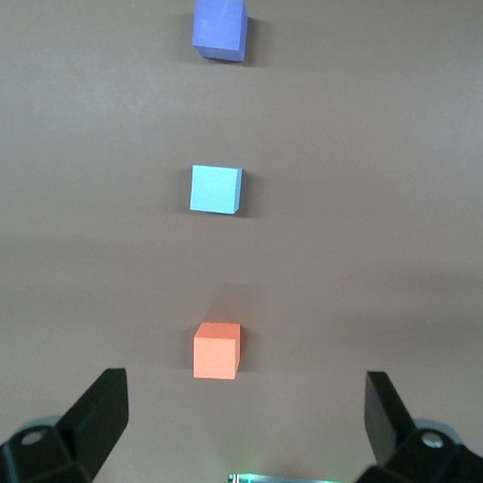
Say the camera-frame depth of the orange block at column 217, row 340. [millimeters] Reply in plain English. In camera coordinates, the orange block at column 217, row 340 has a depth of 586 mm.
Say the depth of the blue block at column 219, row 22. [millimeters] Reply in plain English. In camera coordinates, the blue block at column 219, row 22 has a depth of 508 mm.
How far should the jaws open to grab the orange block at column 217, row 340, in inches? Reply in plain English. The real-world width of the orange block at column 217, row 340 is close to 2.6 in.
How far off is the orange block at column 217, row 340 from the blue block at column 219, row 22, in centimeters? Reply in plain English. Measured point to point, the blue block at column 219, row 22 and the orange block at column 217, row 340 are 42.6 cm apart.
